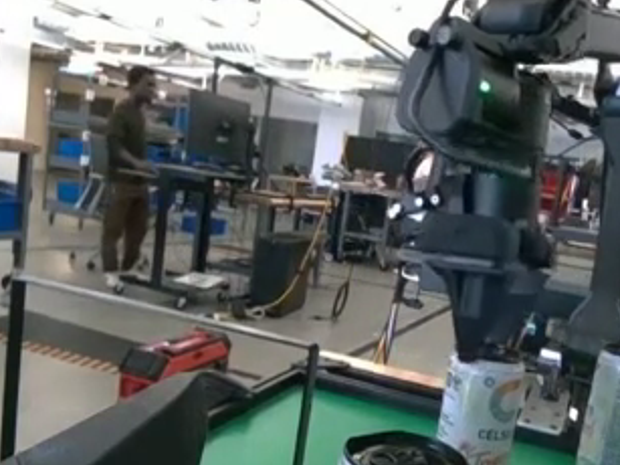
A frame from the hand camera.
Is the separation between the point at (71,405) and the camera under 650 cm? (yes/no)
Yes
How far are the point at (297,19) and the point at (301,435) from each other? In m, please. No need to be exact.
Roughly 5.26 m in a straight line.
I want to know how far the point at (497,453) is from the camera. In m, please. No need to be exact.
Close to 0.44 m.
